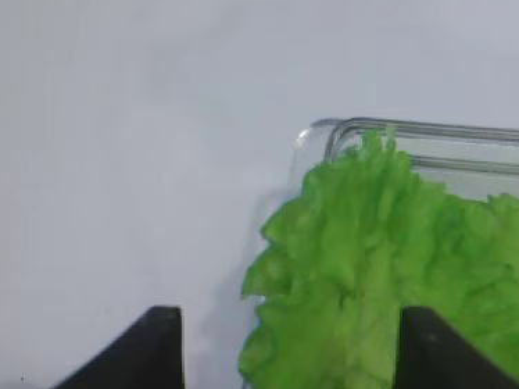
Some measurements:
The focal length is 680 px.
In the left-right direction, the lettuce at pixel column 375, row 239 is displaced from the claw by 2.4 centimeters right.
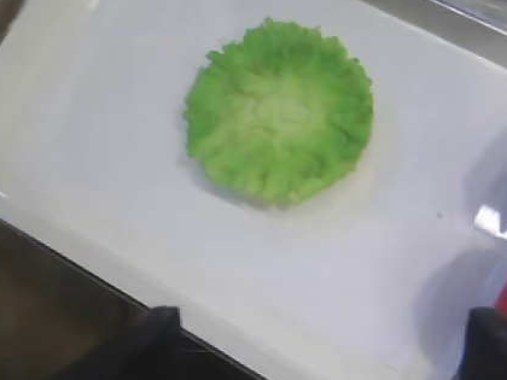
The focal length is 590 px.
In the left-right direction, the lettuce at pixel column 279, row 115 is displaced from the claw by 2.6 centimeters left.
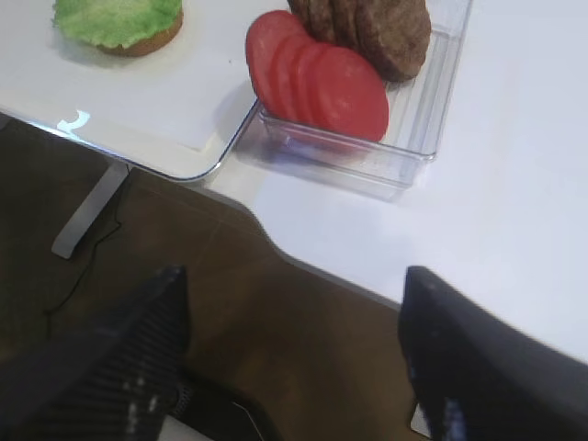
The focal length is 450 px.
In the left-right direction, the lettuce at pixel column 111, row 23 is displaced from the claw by 16.6 centimeters left.
